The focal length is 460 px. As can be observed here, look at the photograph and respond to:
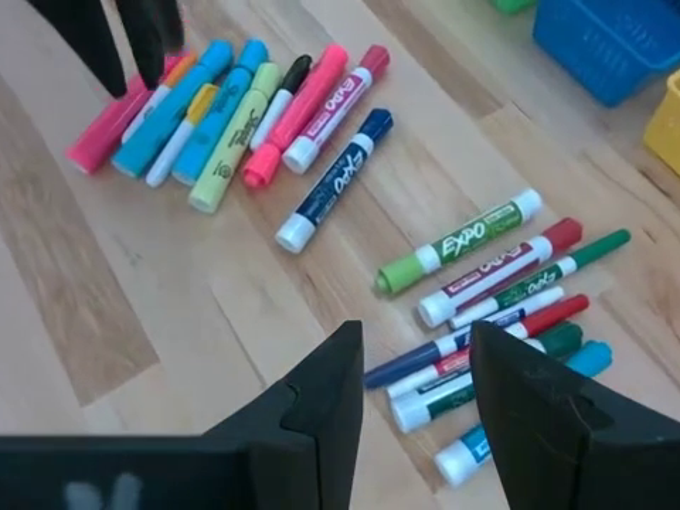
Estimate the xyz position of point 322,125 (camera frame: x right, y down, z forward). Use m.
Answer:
(-0.011, -0.087, 0.313)

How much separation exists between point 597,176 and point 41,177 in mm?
381

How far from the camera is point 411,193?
31.2 centimetres

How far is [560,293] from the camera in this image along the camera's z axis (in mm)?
277

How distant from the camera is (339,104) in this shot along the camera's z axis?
12.58 inches

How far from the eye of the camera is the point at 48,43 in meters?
0.36

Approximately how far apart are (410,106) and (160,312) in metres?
0.22

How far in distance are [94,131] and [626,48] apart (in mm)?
355

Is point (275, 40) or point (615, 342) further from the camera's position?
point (275, 40)

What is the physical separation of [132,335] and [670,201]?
1.206 ft

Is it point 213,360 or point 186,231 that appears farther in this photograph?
point 186,231

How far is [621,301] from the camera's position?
28.3 cm

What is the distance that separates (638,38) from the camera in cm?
36.5

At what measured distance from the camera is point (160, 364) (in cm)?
27.0

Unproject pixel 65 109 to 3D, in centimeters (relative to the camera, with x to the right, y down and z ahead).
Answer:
(-19.3, -10.2, 33.8)

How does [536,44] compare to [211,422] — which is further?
[536,44]

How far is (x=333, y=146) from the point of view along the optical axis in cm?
32.6

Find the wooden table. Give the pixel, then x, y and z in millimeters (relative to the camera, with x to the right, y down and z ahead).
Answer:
(89, 326), at (-145, 42, 278)
